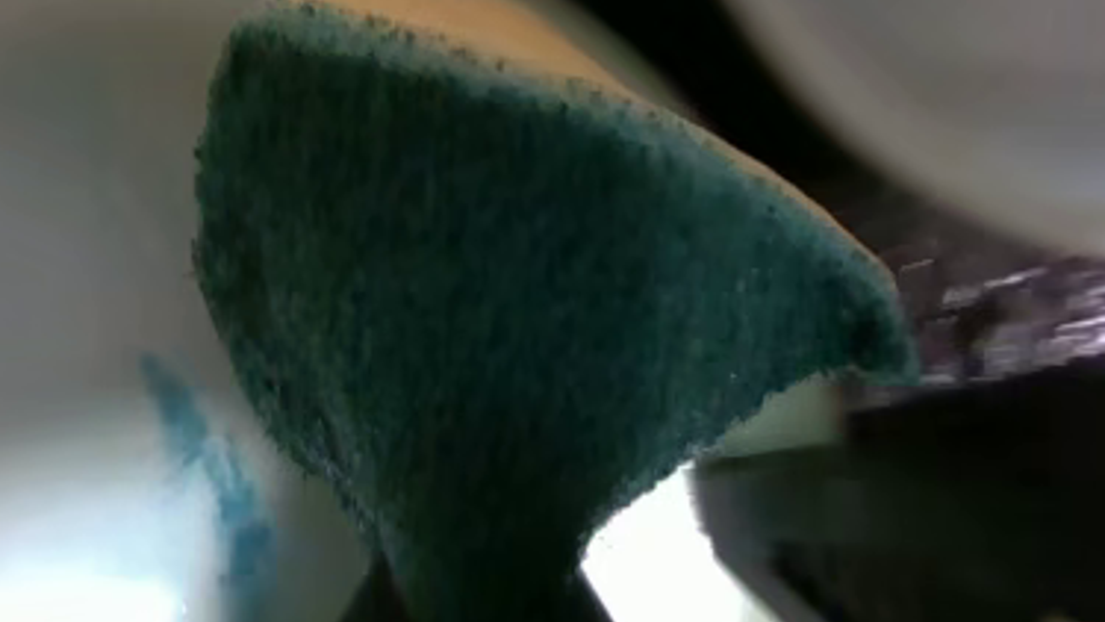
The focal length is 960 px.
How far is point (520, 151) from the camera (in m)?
0.073
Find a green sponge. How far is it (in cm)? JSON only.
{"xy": [520, 284], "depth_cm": 7.5}
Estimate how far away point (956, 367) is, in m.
0.160
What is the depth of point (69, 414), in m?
0.111
